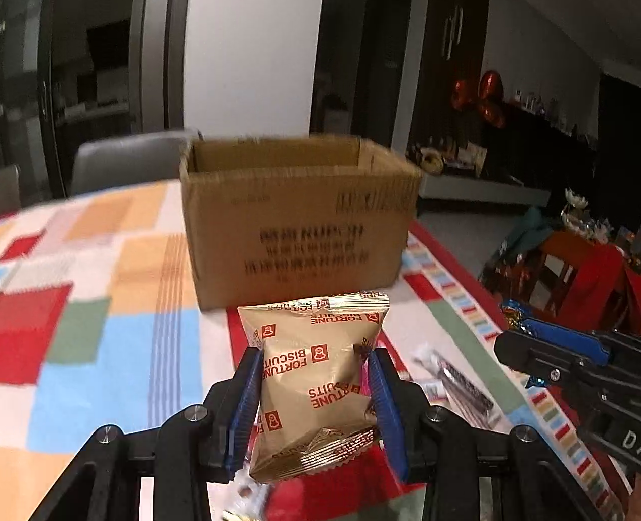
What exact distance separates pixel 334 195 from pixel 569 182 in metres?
4.196

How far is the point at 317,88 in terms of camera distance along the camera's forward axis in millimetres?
3421

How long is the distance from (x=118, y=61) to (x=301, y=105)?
9.384ft

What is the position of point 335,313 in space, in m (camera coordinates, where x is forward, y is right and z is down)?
(0.123, 0.006, 0.021)

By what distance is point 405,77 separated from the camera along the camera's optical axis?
230.8 centimetres

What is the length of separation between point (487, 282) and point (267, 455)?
0.623 metres

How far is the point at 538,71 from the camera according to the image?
2.228 metres

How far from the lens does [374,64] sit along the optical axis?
2784 millimetres

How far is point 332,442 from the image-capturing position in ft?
0.327

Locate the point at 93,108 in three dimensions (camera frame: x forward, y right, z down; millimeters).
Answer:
(2328, -2379, -1655)

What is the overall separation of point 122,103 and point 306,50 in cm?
241.0

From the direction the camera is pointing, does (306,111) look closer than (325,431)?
No

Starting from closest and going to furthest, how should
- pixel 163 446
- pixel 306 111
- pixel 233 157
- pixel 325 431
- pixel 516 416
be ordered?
1. pixel 163 446
2. pixel 325 431
3. pixel 516 416
4. pixel 233 157
5. pixel 306 111

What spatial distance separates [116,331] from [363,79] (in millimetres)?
3579

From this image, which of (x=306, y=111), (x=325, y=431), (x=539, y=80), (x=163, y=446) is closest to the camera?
(x=163, y=446)

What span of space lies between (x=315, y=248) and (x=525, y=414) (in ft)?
0.903

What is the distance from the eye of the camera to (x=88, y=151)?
23.34 inches

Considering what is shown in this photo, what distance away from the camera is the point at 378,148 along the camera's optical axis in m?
0.378

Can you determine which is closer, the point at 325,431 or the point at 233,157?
the point at 325,431

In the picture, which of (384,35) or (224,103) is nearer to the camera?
(224,103)

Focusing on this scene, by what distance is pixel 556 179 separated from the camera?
2842 millimetres

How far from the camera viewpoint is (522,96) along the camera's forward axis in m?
2.317

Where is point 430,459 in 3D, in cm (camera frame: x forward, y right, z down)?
(6.1, 2.7, 4.8)
